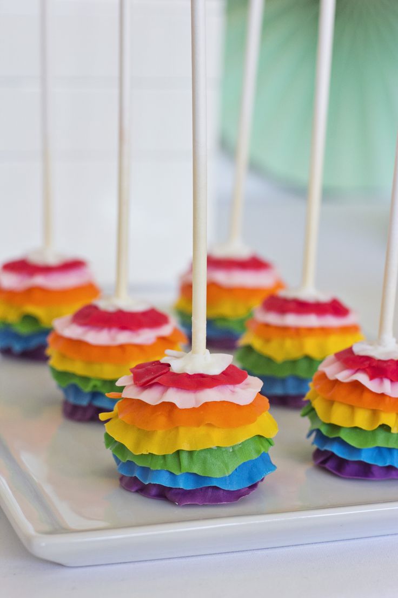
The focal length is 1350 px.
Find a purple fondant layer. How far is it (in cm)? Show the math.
Position in the image: (185, 494)
Opposite edges: (121, 485), (252, 491)
Size in pixels = sqrt((252 - 121)^2 + (491 - 485)^2) = 131 px
Physical size: about 3.3 cm
Distance = focal length * physical size / size in pixels = 1350 * 3.3 / 131 = 34.0 cm
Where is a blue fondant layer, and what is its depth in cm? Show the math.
Position in the image: (200, 481)
Opposite edges: (120, 473), (276, 468)
Size in pixels = sqrt((276 - 120)^2 + (473 - 468)^2) = 156 px
Physical size: about 3.9 cm
Distance = focal length * physical size / size in pixels = 1350 * 3.9 / 156 = 33.8 cm
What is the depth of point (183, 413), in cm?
33.3
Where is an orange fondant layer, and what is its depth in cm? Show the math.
Position in the image: (189, 416)
Opposite edges: (119, 414), (268, 409)
Size in pixels = sqrt((268 - 119)^2 + (414 - 409)^2) = 149 px
Physical size: about 3.7 cm
Distance = focal length * physical size / size in pixels = 1350 * 3.7 / 149 = 33.5 cm
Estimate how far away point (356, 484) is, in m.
0.35
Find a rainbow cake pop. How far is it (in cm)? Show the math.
Position in the image: (191, 432)
Opposite edges: (100, 417), (272, 443)
Size in pixels = sqrt((272 - 100)^2 + (443 - 417)^2) = 174 px
Physical size: about 4.3 cm
Distance = focal length * physical size / size in pixels = 1350 * 4.3 / 174 = 33.4 cm
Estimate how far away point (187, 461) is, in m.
0.33
